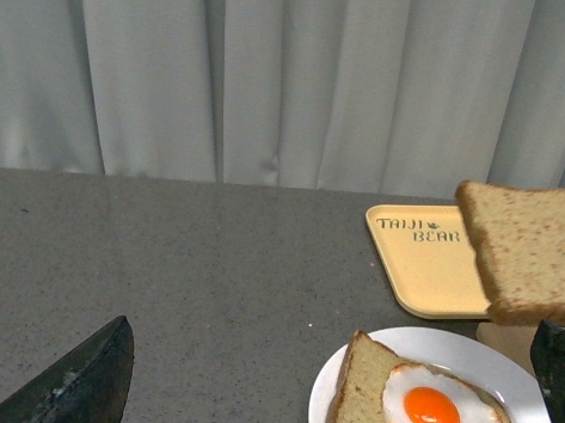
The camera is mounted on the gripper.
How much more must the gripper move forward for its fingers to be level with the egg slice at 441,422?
0.155 m.
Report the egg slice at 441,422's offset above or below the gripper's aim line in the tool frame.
0.215 m down.
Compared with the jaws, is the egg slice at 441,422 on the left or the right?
Right.
